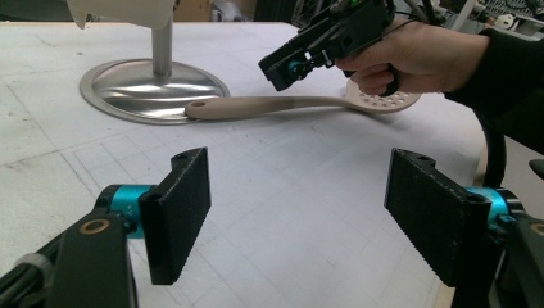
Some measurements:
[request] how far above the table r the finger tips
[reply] The tips are 8.1 centimetres up.
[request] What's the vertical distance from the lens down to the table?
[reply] The camera is at 15.1 centimetres.
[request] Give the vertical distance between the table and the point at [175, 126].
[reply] It's 0.0 centimetres up.
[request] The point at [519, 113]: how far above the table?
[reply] It's 8.0 centimetres up.
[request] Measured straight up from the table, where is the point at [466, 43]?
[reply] Its height is 12.2 centimetres.
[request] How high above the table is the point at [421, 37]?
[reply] Its height is 11.7 centimetres.
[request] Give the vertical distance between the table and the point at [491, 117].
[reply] Its height is 6.5 centimetres.
